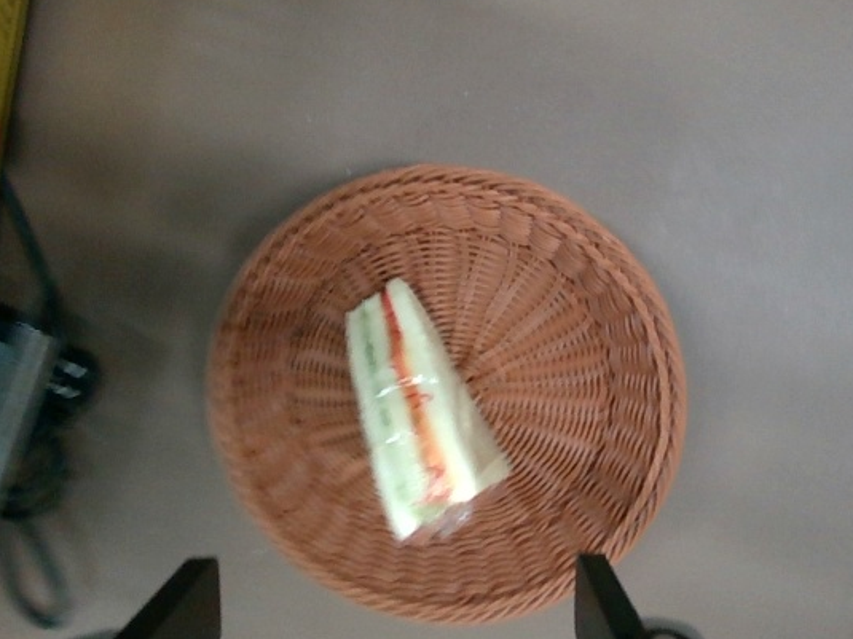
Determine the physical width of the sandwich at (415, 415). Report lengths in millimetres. 65mm
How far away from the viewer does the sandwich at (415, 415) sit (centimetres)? 33.4cm
